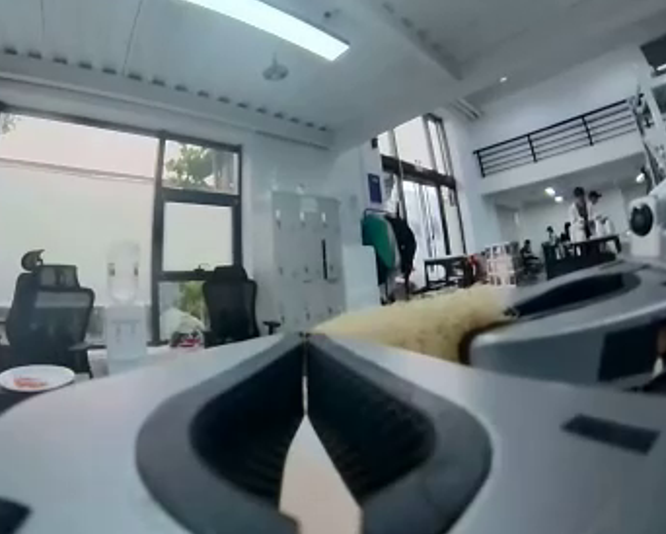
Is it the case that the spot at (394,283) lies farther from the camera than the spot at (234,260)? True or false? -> True.
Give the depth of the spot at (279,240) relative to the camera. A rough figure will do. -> 2.7 m.
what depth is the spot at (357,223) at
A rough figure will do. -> 3.6 m.
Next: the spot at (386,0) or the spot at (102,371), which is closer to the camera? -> The spot at (386,0).
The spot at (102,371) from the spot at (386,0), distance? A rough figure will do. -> 3.5 m.
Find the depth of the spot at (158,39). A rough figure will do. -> 1.6 m.
